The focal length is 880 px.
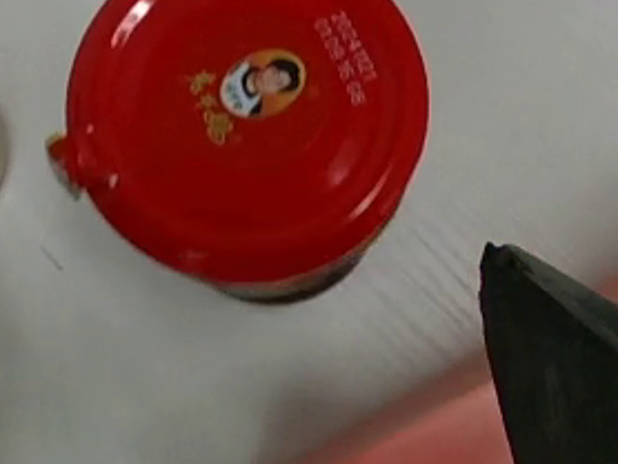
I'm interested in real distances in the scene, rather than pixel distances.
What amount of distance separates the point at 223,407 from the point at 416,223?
0.086 m

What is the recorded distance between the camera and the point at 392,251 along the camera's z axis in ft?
0.950

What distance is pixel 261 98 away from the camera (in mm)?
156

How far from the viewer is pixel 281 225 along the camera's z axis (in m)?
0.154

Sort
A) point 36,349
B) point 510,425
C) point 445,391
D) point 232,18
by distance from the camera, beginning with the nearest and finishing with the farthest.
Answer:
point 510,425 < point 232,18 < point 445,391 < point 36,349

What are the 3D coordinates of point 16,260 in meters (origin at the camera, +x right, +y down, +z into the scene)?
(-0.097, 0.009, 0.287)

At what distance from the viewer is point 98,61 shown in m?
0.156

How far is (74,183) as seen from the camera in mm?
156

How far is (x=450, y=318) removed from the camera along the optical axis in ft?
0.942

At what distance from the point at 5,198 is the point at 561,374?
0.222m

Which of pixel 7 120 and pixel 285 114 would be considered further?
pixel 7 120

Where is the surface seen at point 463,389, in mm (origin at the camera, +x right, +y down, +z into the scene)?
(41, 41, 241)

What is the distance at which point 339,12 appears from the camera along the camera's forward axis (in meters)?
0.159

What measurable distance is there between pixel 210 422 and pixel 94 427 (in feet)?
0.121

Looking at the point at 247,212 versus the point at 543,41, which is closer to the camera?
the point at 247,212

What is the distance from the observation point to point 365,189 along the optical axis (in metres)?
0.155

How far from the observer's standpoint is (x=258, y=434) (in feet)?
0.926

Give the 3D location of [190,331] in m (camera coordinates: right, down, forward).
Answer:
(-0.038, 0.032, 0.285)

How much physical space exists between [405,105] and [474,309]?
14.3 cm

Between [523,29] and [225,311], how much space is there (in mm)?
138

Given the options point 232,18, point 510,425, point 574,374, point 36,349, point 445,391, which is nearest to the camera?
point 574,374

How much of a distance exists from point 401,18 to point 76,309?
16.8cm

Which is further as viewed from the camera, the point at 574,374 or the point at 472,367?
the point at 472,367
